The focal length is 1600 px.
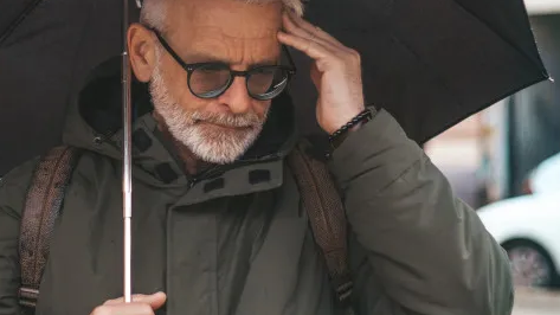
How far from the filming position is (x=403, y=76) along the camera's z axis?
3.37m

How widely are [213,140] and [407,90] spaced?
754 mm

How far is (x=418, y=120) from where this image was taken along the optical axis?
3.38 metres

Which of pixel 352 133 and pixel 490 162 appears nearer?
pixel 352 133

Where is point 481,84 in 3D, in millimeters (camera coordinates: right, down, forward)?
(414, -150, 3324)

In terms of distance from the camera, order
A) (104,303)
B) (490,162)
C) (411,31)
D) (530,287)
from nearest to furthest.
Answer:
(104,303) < (411,31) < (530,287) < (490,162)

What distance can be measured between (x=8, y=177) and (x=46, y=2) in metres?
0.70

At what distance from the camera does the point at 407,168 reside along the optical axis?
2.60m

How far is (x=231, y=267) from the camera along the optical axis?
269cm

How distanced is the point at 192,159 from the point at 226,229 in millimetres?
177

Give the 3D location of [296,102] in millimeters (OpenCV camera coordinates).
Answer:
(35, -117, 3411)

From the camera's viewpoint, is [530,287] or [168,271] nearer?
[168,271]

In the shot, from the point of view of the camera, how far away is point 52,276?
106 inches

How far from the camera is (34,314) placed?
272 cm

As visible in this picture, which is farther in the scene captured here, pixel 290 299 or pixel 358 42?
pixel 358 42

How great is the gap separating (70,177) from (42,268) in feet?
0.58

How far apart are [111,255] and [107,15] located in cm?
89

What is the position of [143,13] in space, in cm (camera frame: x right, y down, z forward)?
(-25, -26, 289)

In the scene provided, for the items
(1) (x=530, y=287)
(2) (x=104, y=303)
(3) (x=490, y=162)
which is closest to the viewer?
(2) (x=104, y=303)

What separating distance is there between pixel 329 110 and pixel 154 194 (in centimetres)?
34

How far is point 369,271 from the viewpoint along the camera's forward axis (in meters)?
2.79

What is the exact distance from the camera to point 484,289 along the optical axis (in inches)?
104

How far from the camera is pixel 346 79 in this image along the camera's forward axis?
2707mm
